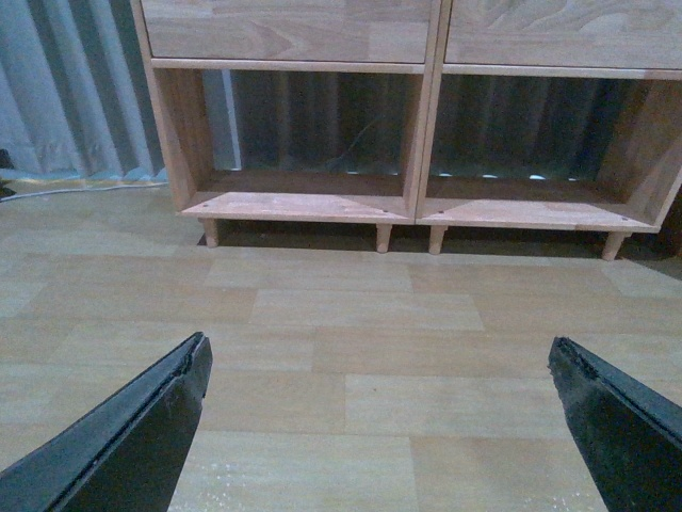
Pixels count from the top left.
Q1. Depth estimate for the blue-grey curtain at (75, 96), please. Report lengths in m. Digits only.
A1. 1.34

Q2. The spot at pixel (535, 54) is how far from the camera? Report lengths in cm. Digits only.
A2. 85

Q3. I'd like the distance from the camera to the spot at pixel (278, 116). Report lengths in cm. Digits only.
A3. 131

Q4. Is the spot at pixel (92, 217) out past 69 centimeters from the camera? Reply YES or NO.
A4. YES

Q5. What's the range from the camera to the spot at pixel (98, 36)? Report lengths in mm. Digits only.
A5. 1274

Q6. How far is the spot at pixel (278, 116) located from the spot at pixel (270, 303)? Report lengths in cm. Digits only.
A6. 65

